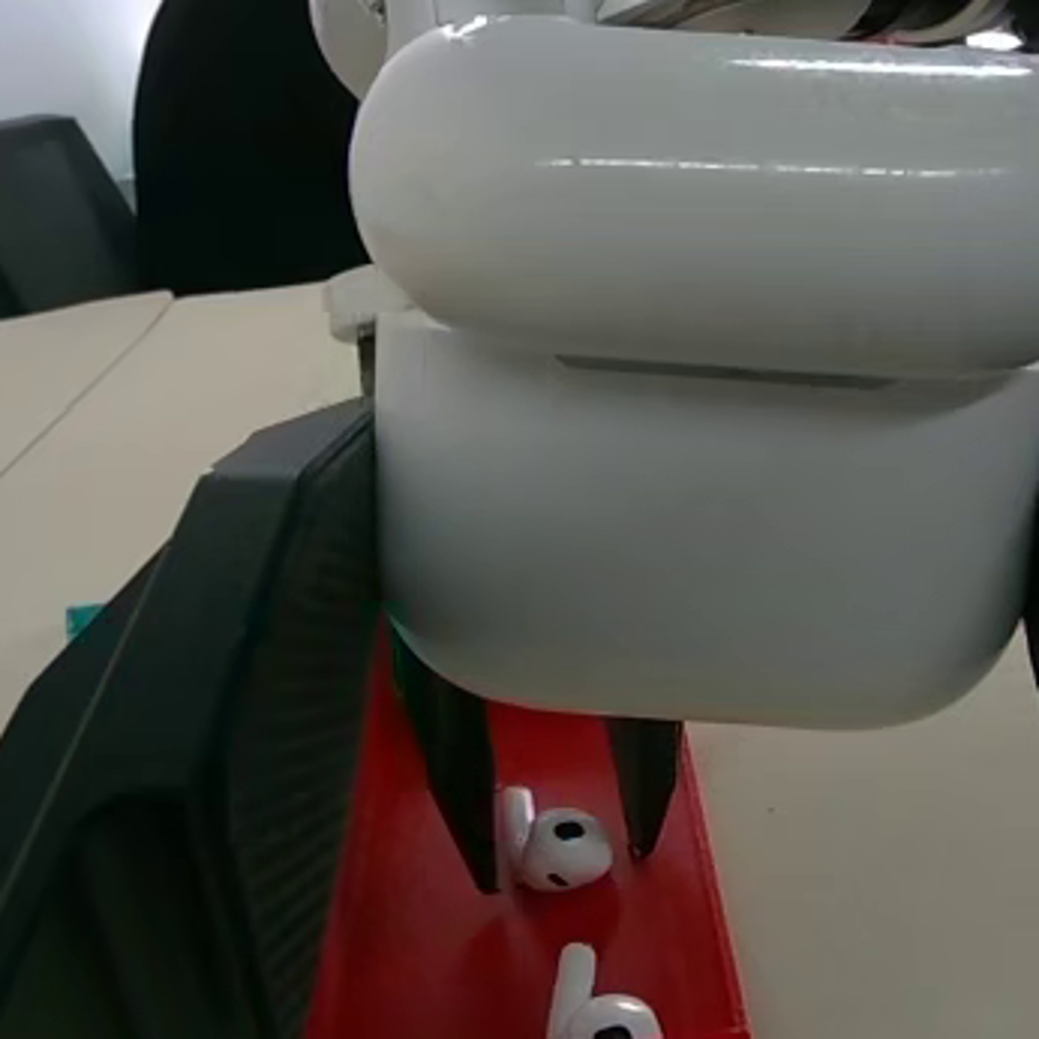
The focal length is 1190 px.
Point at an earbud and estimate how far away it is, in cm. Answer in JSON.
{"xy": [563, 854], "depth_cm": 24.8}
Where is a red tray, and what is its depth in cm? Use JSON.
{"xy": [433, 968], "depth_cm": 23.9}
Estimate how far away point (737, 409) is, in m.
0.083
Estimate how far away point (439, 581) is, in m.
0.088
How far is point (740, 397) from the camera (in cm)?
8.3
